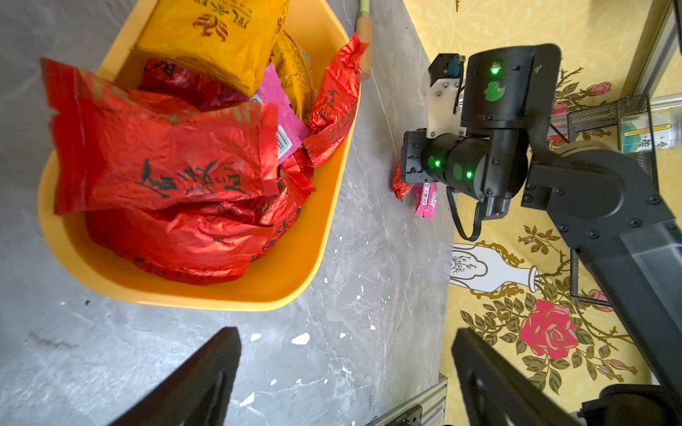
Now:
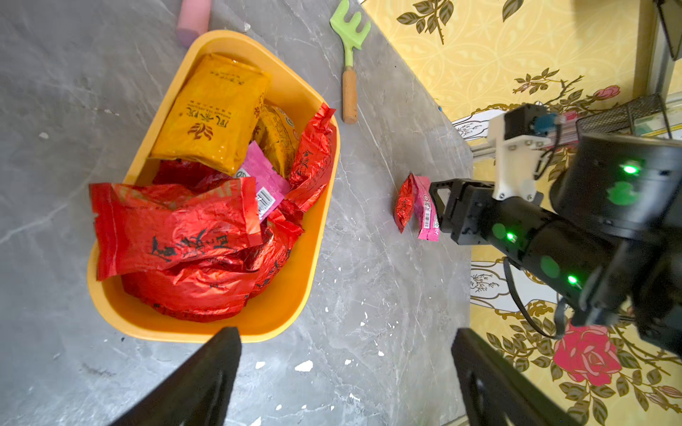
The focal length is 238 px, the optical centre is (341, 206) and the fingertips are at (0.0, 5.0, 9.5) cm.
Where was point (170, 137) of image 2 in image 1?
[166, 26]
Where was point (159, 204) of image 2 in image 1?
[154, 113]
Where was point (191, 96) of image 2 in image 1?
out of view
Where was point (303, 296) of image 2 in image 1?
[313, 265]
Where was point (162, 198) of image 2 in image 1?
[155, 109]
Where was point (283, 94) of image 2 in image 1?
[300, 21]
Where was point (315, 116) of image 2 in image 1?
[344, 49]
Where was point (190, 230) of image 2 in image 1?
[197, 158]
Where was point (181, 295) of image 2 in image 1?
[175, 248]
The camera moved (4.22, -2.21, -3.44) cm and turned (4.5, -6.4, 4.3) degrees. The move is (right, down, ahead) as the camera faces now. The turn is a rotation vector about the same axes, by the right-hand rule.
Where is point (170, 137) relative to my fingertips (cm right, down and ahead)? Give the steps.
Same point in image 1: (166, 26)
Lens distortion: small
Corrected for the turn = (166, 26) rotated by (-4.5, 6.4, -4.3) degrees = (201, 76)
Parallax in y = 76 - 137 = -61 px
Pixels from centre = 76 - 206 = -130 px
Depth = (focal length · move down - pixels from centre · move ahead) / parallax = (238 · (-2.21) - (-130) · (-3.44)) / (-61) = (-525.98 - 447.2) / (-61) = -973.18 / (-61) = 16.0 cm
Right of the camera ≈ -11.5 cm
Down from the camera ≈ -4.4 cm
Offset = (right, down, depth) - fingertips = (-11.5, -4.4, 16.0) - (0.0, 5.0, 9.5) = (-11.5, -9.4, 6.5) cm
Between the fingers? no
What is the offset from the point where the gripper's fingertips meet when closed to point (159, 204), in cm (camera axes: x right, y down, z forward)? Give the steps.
Same point in image 1: (154, 113)
Lens distortion: small
Corrected for the turn = (154, 113) rotated by (-4.5, 6.4, -4.3) degrees = (192, 152)
Parallax in y = 152 - 204 = -52 px
Pixels from centre = 152 - 206 = -54 px
Depth = (focal length · move down - pixels from centre · move ahead) / parallax = (238 · (-2.21) - (-54) · (-3.44)) / (-52) = (-525.98 - 185.76) / (-52) = -711.74 / (-52) = 13.7 cm
Right of the camera = (x - centre x) · depth / focal length = (159 - 341) · 13.7 / 238 = -10.5 cm
Down from the camera = (y - centre y) · depth / focal length = (204 - 206) · 13.7 / 238 = -0.1 cm
Offset = (right, down, depth) - fingertips = (-10.5, -0.1, 13.7) - (0.0, 5.0, 9.5) = (-10.5, -5.1, 4.2) cm
Between the fingers? no
